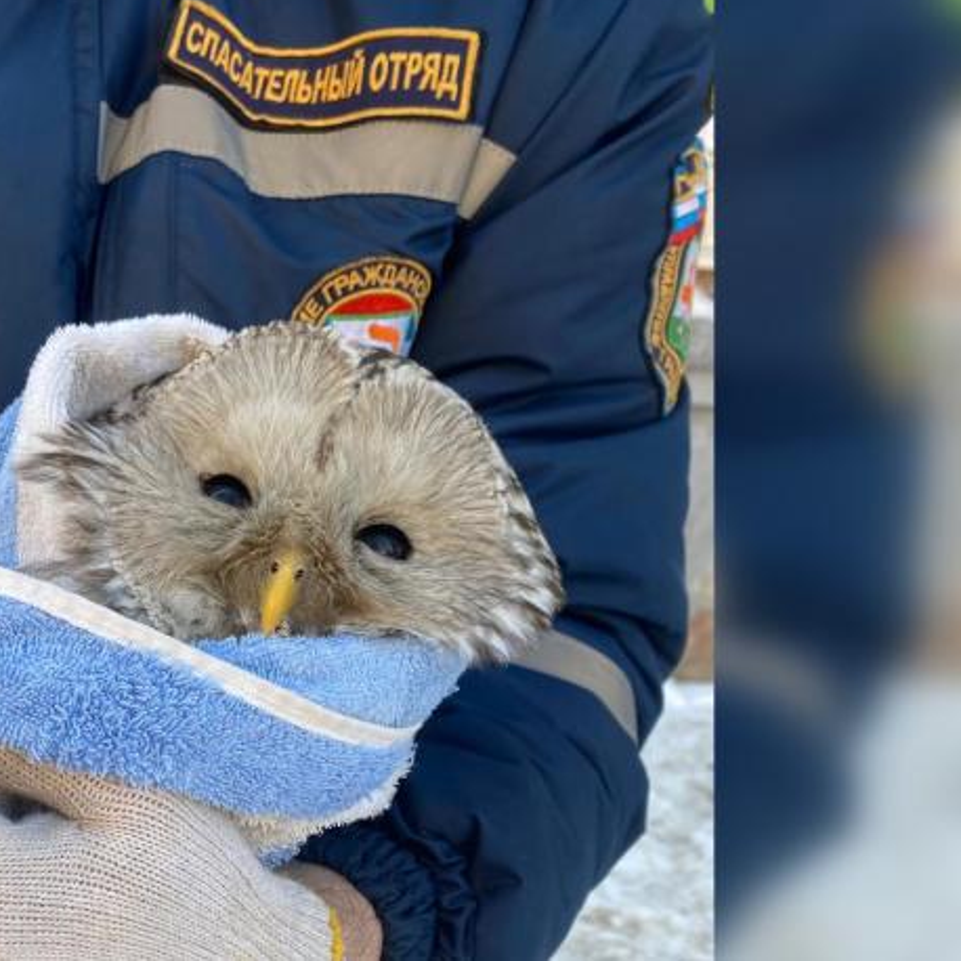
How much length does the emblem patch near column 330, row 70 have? 0.120 m
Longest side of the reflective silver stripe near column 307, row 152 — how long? 0.160 m
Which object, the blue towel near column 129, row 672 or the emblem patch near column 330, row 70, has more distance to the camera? The emblem patch
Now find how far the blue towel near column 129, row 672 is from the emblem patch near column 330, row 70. 0.346 m
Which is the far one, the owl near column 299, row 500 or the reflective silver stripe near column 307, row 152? The reflective silver stripe
